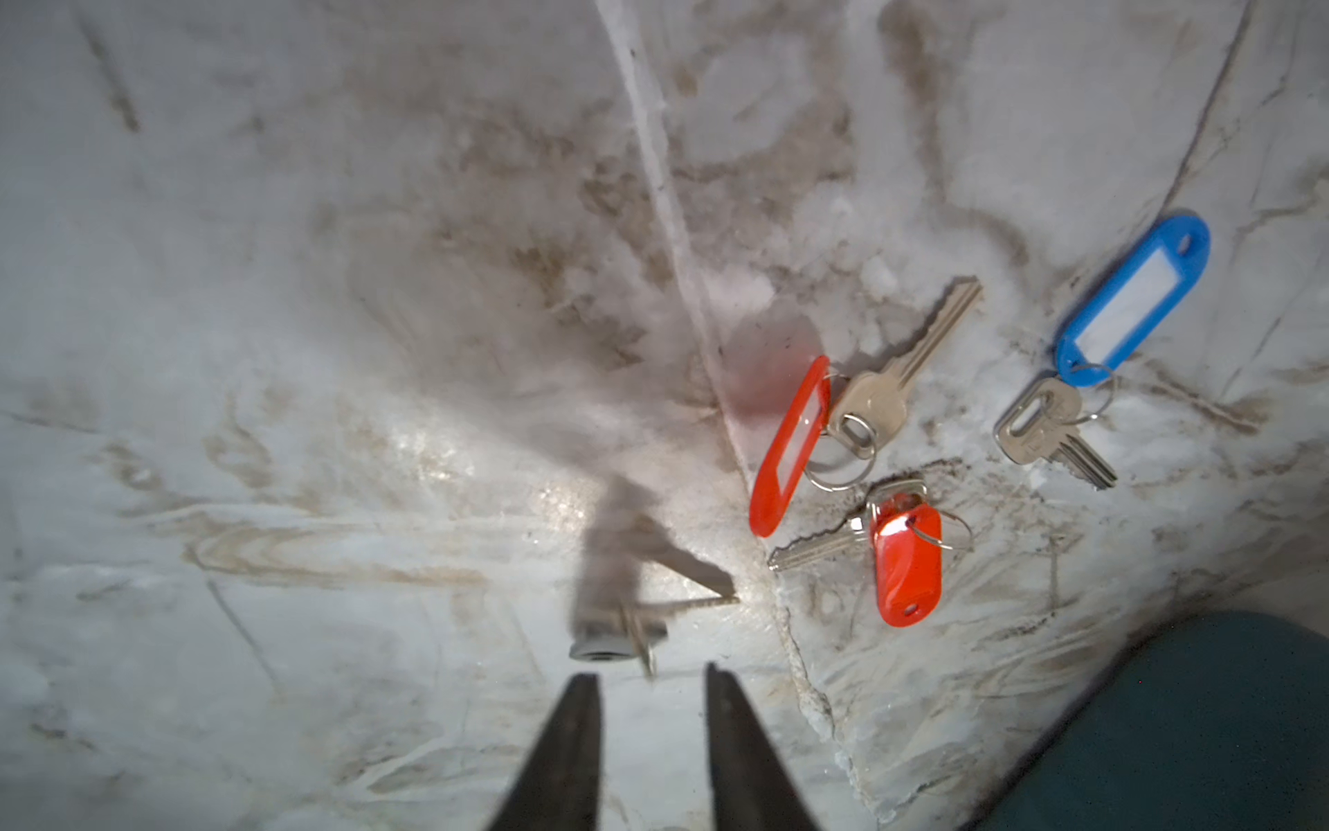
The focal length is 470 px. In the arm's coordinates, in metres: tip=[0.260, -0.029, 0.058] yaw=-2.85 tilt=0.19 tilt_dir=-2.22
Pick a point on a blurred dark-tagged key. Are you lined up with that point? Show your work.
Blurred dark-tagged key: pixel (618, 625)
Spot straight below the gripper: (633, 552)
Offset right in the image ≈ -0.004 m
Offset up in the image ≈ -0.025 m
Image right, in the arm's axes = (cos(yaw), sin(yaw)) = (cos(-2.85), sin(-2.85)) = (-0.958, -0.287)
Image up, in the arm's axes = (-sin(yaw), cos(yaw)) = (0.287, -0.958)
Move = offset right * image right + offset up * image up = -0.004 * (-0.958, -0.287) + (-0.025) * (0.287, -0.958) = (-0.003, 0.025) m
Target = tip + move = (0.260, -0.029) + (-0.003, 0.025) = (0.257, -0.004) m
Distance to move = sqrt((-0.003)^2 + 0.025^2) = 0.025 m
Lined up (within 0.02 m)? 0.025 >= 0.02, so no
